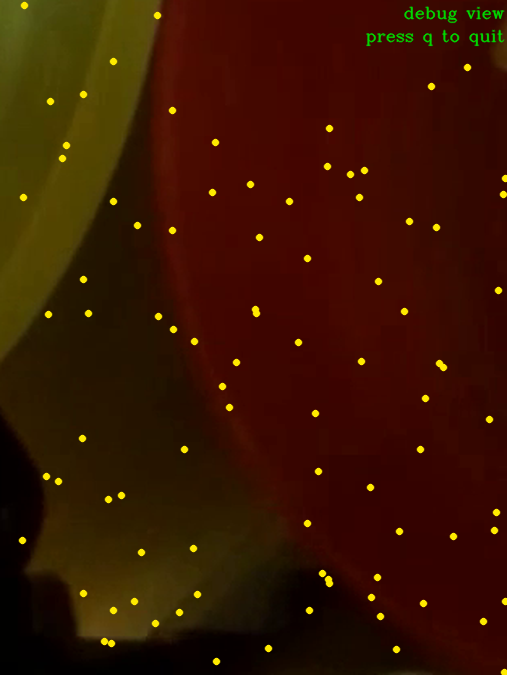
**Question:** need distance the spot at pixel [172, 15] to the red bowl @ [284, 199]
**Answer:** ~1.0 inches.

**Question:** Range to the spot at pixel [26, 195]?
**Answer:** ~7.6 inches.

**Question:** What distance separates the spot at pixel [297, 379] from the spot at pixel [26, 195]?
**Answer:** ~2.9 inches.

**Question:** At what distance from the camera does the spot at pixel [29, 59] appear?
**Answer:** ~7.8 inches.

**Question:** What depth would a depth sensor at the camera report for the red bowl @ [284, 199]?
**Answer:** ~5.5 inches.

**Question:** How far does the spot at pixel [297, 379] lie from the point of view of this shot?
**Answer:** ~5.4 inches.

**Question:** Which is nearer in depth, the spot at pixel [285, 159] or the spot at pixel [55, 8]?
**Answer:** The spot at pixel [285, 159].

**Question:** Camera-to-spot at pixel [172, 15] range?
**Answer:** ~5.0 inches.

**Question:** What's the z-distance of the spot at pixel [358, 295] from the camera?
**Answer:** ~5.8 inches.

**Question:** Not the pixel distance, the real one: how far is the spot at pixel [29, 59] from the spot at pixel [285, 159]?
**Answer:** ~2.9 inches.

